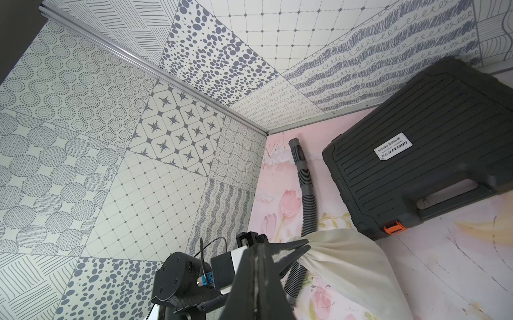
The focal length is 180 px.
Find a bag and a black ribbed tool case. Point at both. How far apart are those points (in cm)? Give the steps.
Bag: pixel (355, 275), depth ≈ 35.5 cm
Black ribbed tool case: pixel (439, 130), depth ≈ 38.2 cm
Gap in the image plane ≈ 33.3 cm
Depth gap = 38.2 − 35.5 = 2.7 cm
Straight-line distance = √(gap in the image plane² + depth gap²) = √(33.3² + 2.7²) = 33.4 cm
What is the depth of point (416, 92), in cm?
43.6
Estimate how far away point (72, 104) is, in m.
0.603
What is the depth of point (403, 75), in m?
0.499
